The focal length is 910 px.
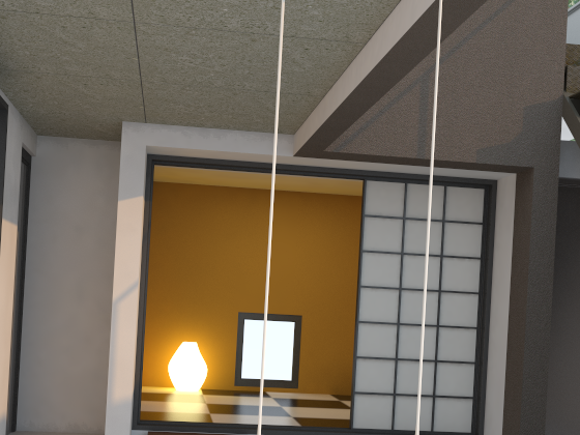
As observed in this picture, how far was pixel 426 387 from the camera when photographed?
22.0 feet

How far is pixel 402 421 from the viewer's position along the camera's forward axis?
262 inches

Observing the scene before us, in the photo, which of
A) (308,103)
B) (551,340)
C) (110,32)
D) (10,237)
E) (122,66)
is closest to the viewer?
(110,32)

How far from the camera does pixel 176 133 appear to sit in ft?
20.1

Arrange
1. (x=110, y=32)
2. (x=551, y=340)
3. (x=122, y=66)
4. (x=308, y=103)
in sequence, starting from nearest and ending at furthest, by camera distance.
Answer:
(x=110, y=32) < (x=122, y=66) < (x=308, y=103) < (x=551, y=340)

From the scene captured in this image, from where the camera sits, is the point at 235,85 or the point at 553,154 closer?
the point at 235,85

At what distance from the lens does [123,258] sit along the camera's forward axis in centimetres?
602

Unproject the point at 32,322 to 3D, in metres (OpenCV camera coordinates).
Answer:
(-1.90, 0.78, 6.69)

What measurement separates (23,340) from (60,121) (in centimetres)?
166

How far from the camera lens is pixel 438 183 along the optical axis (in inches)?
268

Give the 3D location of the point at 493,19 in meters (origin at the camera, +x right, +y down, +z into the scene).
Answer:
(1.34, -1.30, 6.17)

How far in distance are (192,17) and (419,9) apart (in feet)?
3.41

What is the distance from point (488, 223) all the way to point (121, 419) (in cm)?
301

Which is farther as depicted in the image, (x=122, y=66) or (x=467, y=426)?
(x=467, y=426)

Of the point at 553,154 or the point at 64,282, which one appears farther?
the point at 64,282

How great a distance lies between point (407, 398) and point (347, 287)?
282 cm

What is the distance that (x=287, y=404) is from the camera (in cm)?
816

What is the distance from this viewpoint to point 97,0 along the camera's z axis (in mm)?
3632

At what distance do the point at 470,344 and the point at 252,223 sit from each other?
10.6 ft

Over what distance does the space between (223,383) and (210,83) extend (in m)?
4.89

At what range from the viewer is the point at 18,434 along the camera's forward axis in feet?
21.1

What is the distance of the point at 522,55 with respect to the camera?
6176mm

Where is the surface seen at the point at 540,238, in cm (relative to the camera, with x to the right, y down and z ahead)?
(166, 14, 609)
